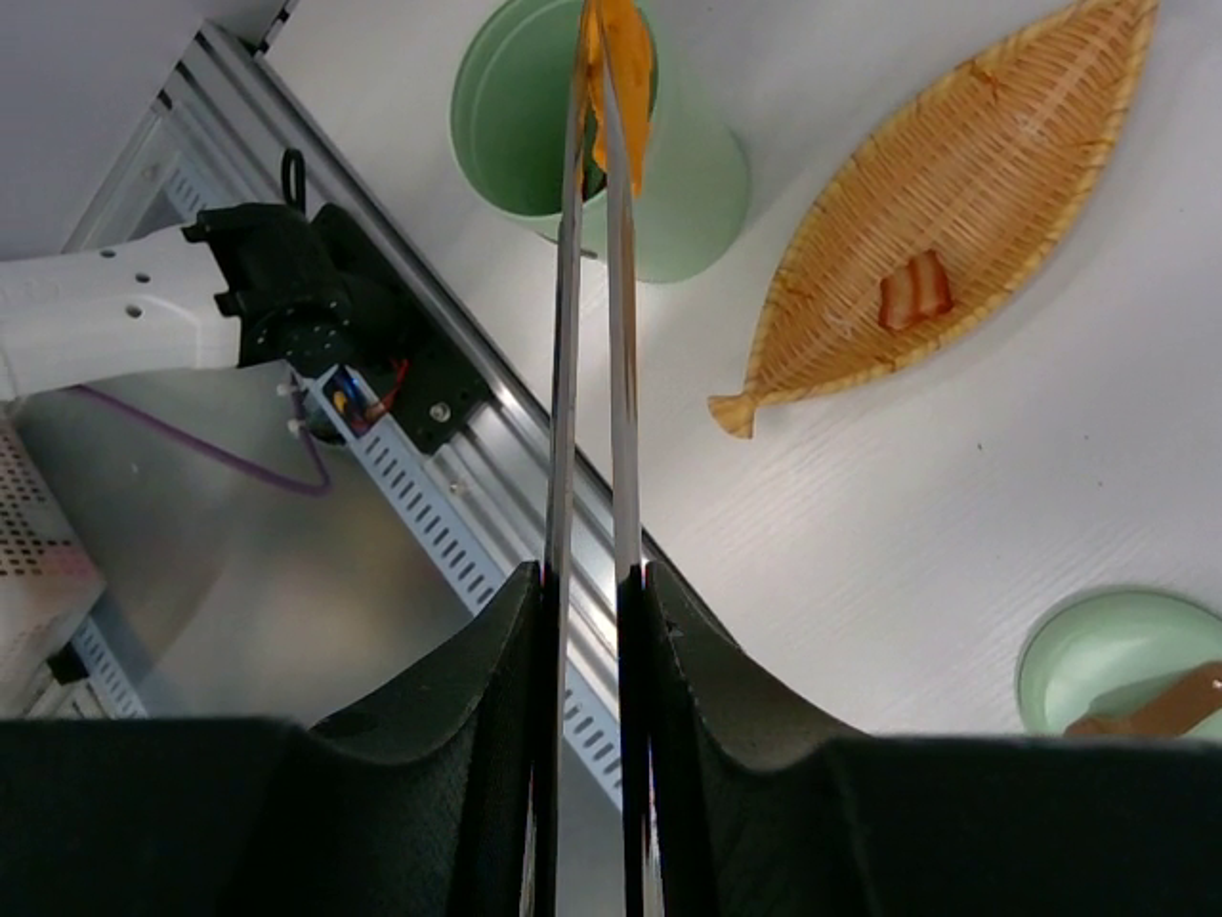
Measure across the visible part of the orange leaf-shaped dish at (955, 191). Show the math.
Physical size ≈ 10.8 cm
Edges: (867, 141), (1017, 291)
Apparent size = √((1017 - 867)² + (291 - 141)²) = 212 px
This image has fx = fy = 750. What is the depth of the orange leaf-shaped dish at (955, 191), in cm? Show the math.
Distance = focal length · physical size / apparent size = 750 · 10.8 / 212 = 38.2 cm
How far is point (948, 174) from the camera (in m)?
0.391
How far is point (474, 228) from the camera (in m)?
0.516
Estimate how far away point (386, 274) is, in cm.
53.2
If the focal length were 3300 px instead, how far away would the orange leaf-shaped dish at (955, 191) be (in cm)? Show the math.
Distance = focal length · physical size / apparent size = 3300 · 10.8 / 212 = 168.1 cm
